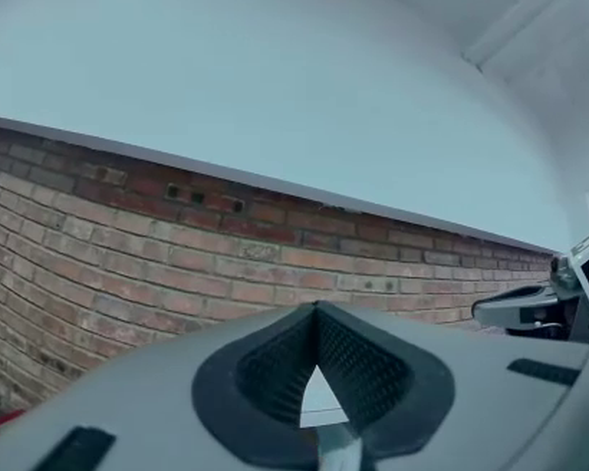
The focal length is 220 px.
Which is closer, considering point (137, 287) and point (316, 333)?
point (316, 333)

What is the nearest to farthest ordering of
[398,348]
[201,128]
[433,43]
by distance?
[398,348], [201,128], [433,43]

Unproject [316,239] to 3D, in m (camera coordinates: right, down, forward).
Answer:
(0.068, 0.012, 0.664)

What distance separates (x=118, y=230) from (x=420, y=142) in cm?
103.5

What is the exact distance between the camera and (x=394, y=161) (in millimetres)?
634

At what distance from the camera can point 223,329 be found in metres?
0.088

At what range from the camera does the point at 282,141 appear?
1.763 ft

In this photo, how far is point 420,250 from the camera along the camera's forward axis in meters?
0.763

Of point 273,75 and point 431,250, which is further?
point 431,250

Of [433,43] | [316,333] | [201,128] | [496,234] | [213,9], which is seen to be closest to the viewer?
[316,333]

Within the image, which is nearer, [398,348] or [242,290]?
[398,348]

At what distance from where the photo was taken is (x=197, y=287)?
0.556 metres

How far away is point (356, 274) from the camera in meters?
0.680

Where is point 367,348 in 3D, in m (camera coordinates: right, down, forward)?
(0.027, 0.044, 0.078)

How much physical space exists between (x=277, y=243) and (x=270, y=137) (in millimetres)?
299

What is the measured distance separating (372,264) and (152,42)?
1047 millimetres

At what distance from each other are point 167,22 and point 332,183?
83.0cm

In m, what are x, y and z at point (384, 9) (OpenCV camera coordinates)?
(0.565, -1.425, 0.861)

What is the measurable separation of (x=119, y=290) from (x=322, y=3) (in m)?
1.443

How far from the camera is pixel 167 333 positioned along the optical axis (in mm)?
516

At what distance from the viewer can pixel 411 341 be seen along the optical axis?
7.2 cm

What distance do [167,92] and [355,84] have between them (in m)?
0.628

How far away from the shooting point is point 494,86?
1.134 meters
